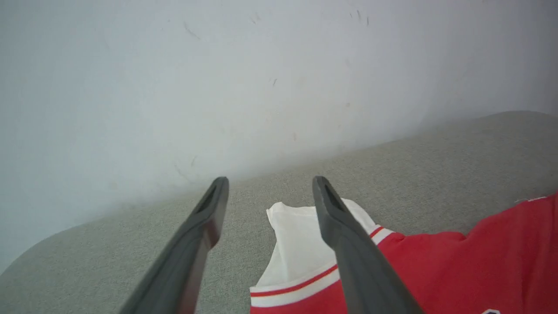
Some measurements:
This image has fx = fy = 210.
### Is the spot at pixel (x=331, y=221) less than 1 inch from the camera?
Nope

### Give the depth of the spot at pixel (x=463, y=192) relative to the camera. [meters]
0.277 meters

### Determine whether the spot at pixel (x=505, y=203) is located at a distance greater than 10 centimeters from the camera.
Yep

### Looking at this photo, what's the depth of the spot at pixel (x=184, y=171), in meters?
0.485 meters

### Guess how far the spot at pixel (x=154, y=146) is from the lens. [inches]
17.1 inches

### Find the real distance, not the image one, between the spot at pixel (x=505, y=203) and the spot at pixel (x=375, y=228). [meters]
0.169 meters

